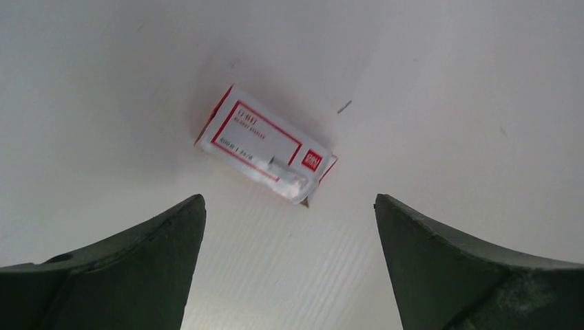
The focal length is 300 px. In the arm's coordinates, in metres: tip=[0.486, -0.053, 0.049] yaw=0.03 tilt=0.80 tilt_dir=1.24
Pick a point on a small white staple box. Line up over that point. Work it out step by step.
Small white staple box: at (265, 144)
Where the gripper would land: (277, 192)
Error right in the picture ≈ -0.007 m
Error up in the picture ≈ 0.027 m
Picture right, in the arm's axes = (cos(yaw), sin(yaw)) = (cos(0.03), sin(0.03)) = (1.000, 0.030)
Picture up, in the arm's axes = (-sin(yaw), cos(yaw)) = (-0.030, 1.000)
Move = error right × picture right + error up × picture up = -0.007 × (1.000, 0.030) + 0.027 × (-0.030, 1.000) = (-0.008, 0.027) m
Goal = tip + move = (0.486, -0.053) + (-0.008, 0.027) = (0.478, -0.026) m
Length of the move = √((-0.008)² + 0.027²) = 0.028 m
Lined up already (within 0.02 m)? 0.028 ≥ 0.02, so no
